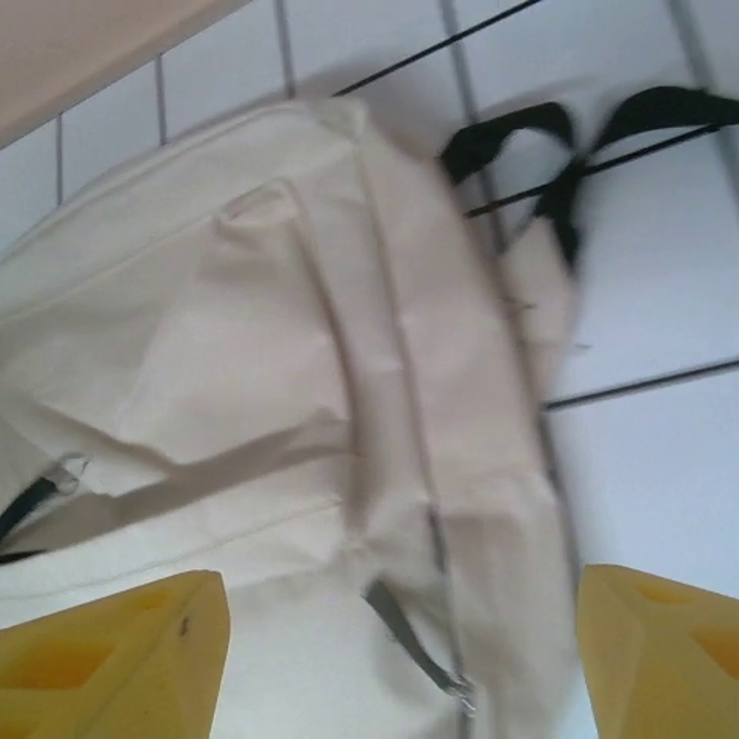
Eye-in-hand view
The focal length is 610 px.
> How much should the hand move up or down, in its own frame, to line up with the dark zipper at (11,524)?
down: 12.0 centimetres
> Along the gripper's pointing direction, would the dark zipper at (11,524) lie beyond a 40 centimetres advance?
no
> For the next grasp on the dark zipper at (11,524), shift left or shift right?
left
